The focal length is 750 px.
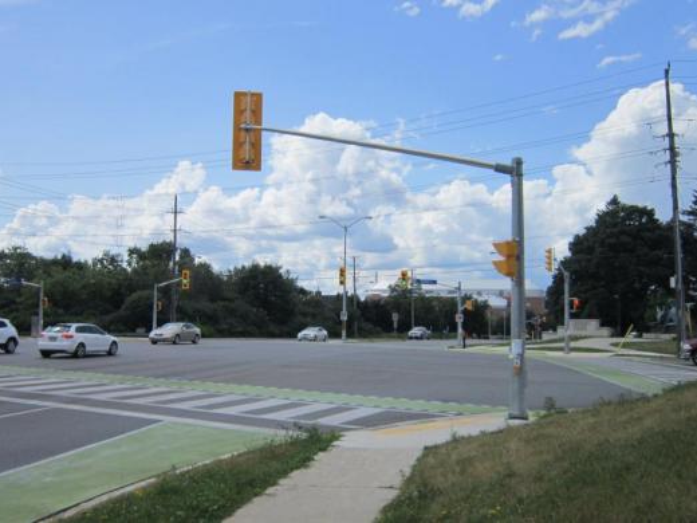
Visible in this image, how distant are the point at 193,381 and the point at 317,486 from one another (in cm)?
1504

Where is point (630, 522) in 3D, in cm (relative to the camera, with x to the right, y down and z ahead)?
(176, 163, 472)

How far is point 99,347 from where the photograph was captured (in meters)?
33.5

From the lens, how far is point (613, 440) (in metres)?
6.98

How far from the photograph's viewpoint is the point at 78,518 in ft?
21.8

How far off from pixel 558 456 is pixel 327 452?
379 centimetres

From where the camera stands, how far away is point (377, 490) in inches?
303

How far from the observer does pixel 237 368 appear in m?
27.2

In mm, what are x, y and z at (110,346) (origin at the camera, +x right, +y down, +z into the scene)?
(-10942, 3913, 34278)

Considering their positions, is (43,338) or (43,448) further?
(43,338)

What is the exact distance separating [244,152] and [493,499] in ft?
33.7

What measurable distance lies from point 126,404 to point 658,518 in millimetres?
13740

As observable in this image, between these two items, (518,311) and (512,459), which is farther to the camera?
(518,311)

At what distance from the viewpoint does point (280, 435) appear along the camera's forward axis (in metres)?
12.4

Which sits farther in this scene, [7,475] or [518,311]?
[518,311]

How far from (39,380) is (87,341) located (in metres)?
11.3

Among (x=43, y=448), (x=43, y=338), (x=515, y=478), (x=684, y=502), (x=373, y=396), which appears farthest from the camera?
(x=43, y=338)

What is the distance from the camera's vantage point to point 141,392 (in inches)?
749

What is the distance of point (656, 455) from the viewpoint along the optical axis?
5.95 m

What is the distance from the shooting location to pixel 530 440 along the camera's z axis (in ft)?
28.2

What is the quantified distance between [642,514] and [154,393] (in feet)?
51.3

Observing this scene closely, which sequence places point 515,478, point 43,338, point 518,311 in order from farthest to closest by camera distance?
1. point 43,338
2. point 518,311
3. point 515,478

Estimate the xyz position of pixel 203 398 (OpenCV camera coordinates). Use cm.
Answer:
(-348, 328, 1785)
